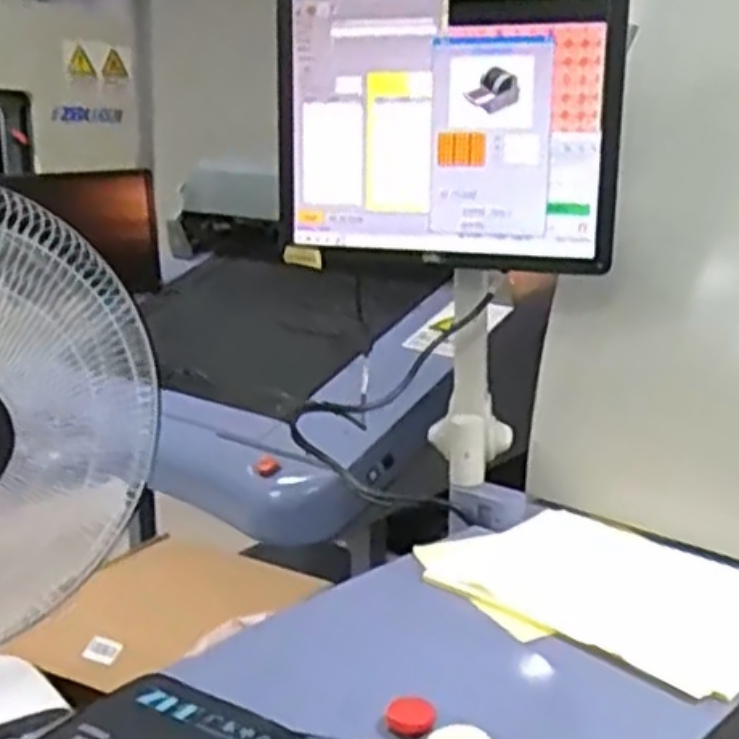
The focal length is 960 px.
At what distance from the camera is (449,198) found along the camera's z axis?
1027mm

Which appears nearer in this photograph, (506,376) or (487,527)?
(487,527)

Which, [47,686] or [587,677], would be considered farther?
[47,686]

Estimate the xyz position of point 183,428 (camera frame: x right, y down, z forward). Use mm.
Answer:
(-325, 104, 1690)

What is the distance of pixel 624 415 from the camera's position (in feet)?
3.406

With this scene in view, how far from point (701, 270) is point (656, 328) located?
0.077m

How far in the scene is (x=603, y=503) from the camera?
3.505 ft

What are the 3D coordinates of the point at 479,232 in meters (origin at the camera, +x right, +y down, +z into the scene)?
(0.118, -0.146, 1.022)

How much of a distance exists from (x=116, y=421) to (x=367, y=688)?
428 millimetres

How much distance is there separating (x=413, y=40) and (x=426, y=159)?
11.9 centimetres

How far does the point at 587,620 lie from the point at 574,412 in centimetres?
27.7

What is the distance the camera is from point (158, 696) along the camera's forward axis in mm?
723

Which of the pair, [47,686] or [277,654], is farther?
[47,686]

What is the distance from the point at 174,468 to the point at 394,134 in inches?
35.02

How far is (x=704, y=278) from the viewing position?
1002 mm

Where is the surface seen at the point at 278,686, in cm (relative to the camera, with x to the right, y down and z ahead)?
(-7.4, 26.0, 77.6)

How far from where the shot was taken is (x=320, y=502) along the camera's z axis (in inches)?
67.48

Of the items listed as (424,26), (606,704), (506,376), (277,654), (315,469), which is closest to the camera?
(606,704)

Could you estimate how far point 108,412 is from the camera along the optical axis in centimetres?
103.8

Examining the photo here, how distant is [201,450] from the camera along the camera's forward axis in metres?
1.724

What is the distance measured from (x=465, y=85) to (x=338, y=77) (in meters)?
0.141

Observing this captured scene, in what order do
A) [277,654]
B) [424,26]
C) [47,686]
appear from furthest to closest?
[47,686], [424,26], [277,654]

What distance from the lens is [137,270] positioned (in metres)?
2.348
